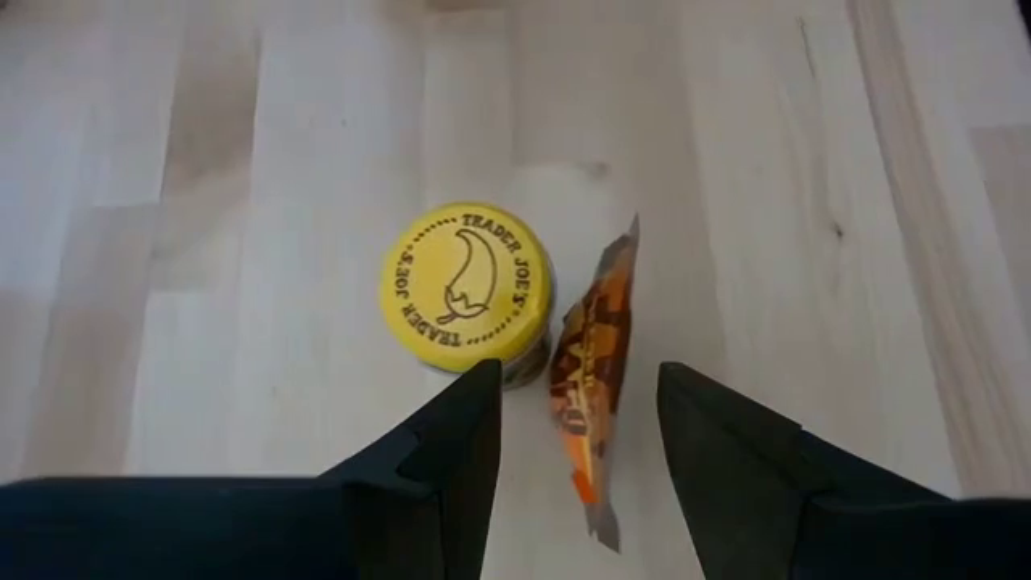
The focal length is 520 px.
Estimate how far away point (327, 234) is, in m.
0.263
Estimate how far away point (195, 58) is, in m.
0.291
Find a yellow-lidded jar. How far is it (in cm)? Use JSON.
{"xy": [467, 287], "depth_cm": 14.1}
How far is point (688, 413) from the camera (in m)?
0.087
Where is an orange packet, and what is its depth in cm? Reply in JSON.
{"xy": [588, 364], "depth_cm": 14.6}
